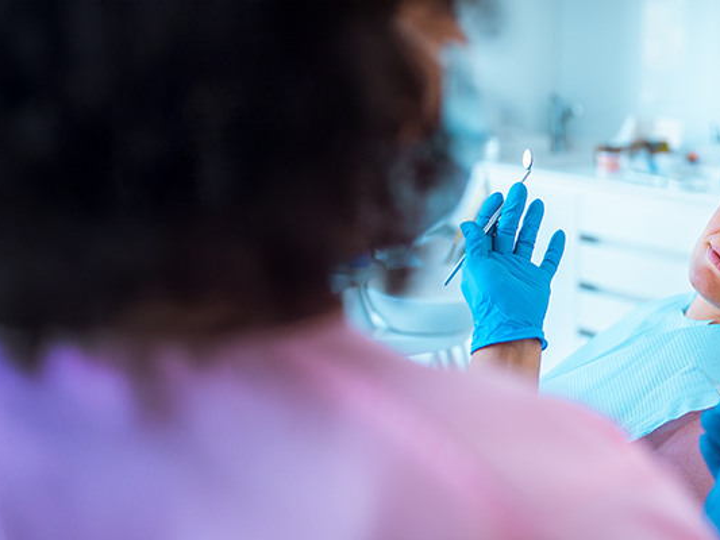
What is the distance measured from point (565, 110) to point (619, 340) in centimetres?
190

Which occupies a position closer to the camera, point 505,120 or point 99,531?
point 99,531

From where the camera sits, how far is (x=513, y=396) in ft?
1.43

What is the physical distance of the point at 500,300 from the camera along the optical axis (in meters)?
1.24

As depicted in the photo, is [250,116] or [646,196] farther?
[646,196]

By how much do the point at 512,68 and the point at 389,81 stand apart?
2.85 meters

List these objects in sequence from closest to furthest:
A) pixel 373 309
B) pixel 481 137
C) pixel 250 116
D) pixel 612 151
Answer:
pixel 250 116
pixel 481 137
pixel 373 309
pixel 612 151

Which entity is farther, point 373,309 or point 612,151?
point 612,151

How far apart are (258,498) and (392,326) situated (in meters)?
1.88

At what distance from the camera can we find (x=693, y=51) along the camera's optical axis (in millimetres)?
2848

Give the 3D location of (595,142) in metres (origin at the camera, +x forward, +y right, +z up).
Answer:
(3.23, 0.72, 0.40)

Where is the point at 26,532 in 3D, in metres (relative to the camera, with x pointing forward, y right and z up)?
(0.42, -0.11, -0.09)

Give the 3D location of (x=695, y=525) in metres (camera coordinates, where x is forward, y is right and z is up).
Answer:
(0.41, 0.13, -0.11)

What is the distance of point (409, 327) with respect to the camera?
227 cm

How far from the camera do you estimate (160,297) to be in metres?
0.41

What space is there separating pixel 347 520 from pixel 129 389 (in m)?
0.09

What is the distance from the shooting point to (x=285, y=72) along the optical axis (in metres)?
0.38

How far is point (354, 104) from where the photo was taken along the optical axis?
39 cm

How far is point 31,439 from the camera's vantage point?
0.43 metres

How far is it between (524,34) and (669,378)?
2121 mm

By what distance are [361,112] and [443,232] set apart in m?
1.36

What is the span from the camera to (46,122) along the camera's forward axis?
1.27ft

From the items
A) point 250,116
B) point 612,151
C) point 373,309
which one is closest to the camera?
point 250,116
